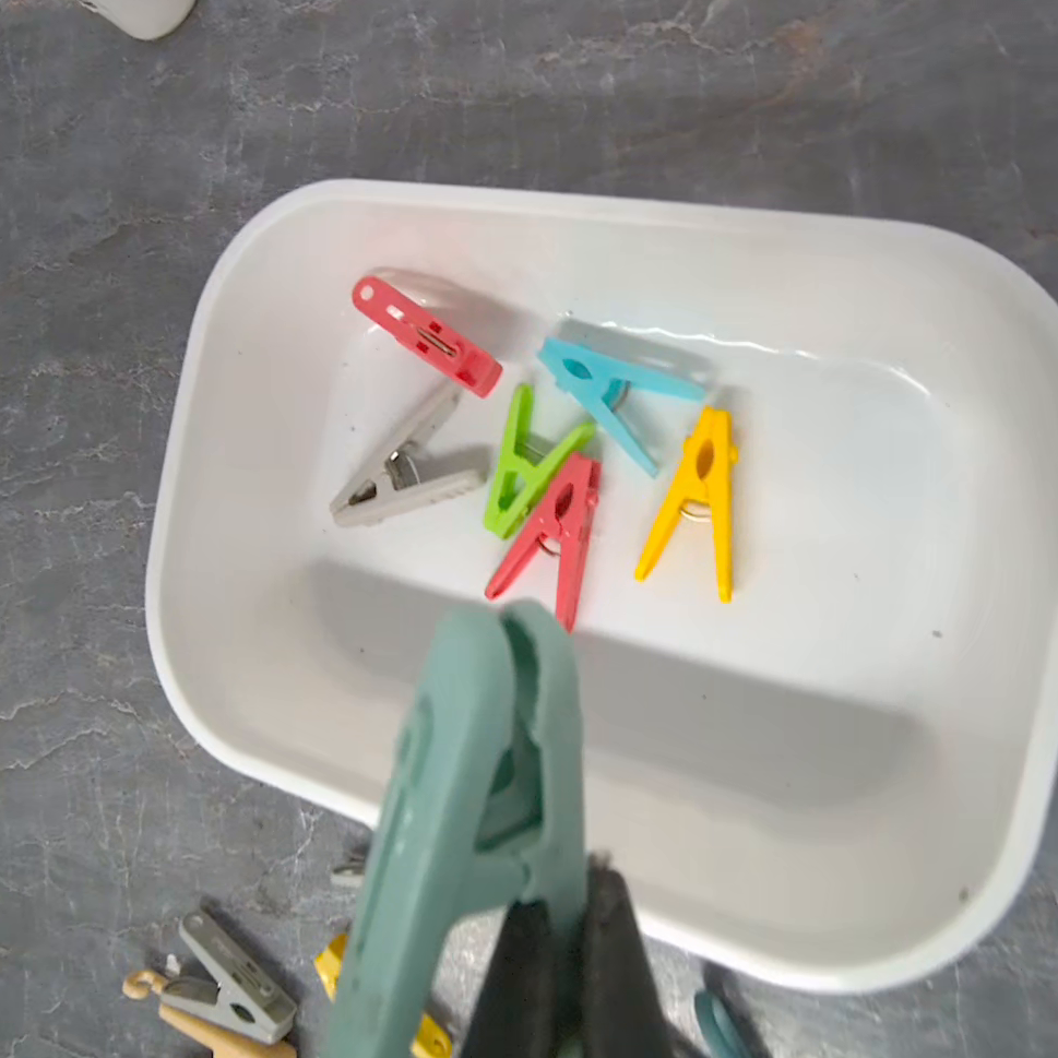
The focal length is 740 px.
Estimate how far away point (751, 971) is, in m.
0.17
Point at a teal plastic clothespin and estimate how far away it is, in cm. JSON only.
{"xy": [593, 377], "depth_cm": 24.0}
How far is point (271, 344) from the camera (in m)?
0.24
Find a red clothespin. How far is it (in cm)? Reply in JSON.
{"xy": [419, 331], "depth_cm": 24.7}
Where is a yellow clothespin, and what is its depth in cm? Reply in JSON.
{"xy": [710, 454], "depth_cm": 23.2}
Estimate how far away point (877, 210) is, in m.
0.23
